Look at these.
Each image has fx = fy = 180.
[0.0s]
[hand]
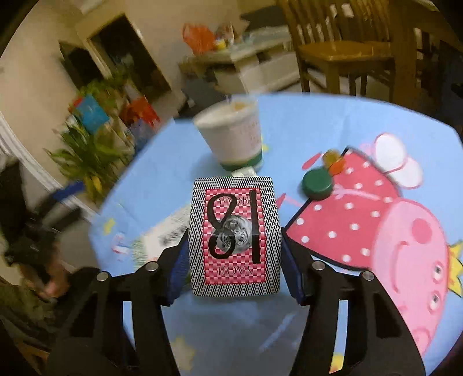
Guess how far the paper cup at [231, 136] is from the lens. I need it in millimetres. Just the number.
159

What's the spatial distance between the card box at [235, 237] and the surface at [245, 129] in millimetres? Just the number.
99

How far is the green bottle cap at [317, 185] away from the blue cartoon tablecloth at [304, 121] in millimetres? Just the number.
114

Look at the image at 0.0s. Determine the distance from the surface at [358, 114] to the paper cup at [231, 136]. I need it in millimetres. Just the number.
185

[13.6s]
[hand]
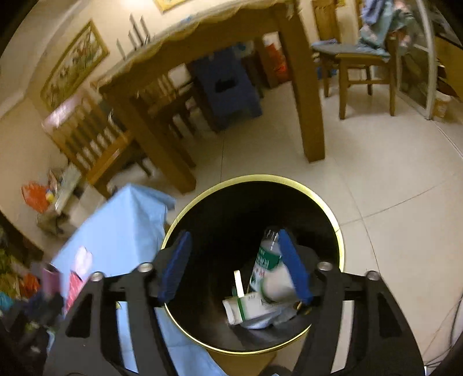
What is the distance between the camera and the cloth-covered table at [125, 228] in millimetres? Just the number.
260

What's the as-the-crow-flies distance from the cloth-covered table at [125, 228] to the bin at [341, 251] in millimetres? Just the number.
320

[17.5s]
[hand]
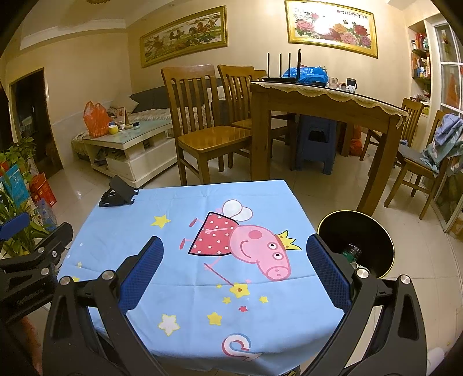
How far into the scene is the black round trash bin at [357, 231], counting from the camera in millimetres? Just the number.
443

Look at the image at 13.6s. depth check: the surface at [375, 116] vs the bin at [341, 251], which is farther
surface at [375, 116]

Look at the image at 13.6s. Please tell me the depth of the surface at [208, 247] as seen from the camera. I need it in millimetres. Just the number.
307

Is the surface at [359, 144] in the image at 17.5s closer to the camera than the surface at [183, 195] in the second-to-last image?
No.

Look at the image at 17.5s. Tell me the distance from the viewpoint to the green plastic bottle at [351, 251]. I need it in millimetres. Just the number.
436

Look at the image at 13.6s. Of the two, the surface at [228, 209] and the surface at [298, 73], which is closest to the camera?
surface at [228, 209]

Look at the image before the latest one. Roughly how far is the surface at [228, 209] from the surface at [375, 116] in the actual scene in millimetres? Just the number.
1200

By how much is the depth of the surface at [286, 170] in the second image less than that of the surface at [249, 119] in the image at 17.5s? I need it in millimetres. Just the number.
625

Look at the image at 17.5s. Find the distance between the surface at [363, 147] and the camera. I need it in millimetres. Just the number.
1650

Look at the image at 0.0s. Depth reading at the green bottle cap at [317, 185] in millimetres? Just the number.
146

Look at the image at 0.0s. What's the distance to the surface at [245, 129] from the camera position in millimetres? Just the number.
156

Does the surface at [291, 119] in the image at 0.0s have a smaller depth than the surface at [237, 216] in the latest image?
Yes.

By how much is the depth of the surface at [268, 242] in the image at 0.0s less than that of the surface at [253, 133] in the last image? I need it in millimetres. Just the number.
833

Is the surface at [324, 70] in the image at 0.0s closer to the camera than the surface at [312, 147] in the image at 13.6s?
Yes.

